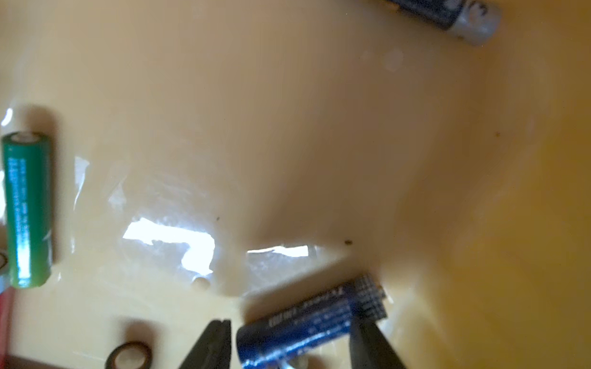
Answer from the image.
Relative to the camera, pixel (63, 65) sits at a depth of 0.078 m.
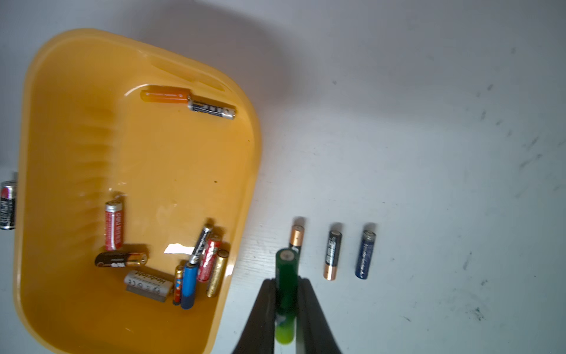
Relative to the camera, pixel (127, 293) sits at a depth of 0.215 m.
